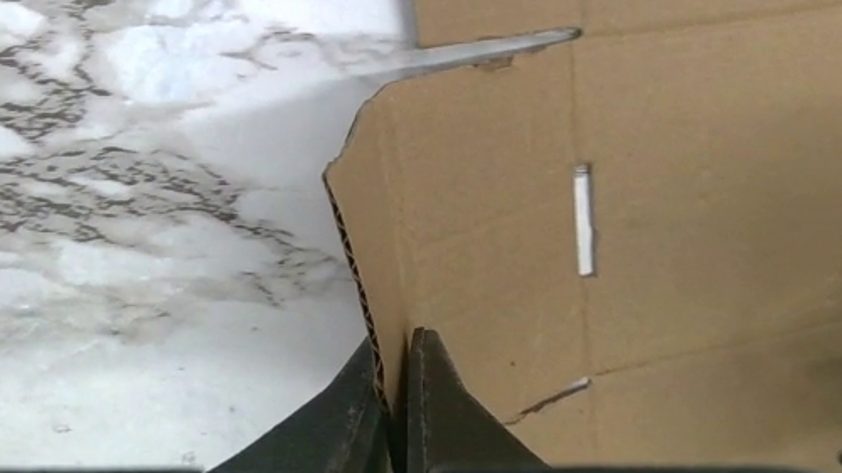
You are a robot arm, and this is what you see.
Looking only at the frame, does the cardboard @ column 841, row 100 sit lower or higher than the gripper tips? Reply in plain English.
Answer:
In the frame, the cardboard @ column 841, row 100 appears higher than the gripper tips.
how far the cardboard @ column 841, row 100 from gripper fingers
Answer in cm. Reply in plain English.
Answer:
13.3 centimetres in a straight line.
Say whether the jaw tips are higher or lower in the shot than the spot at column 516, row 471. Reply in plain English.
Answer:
In the shot, the jaw tips appear higher than the spot at column 516, row 471.
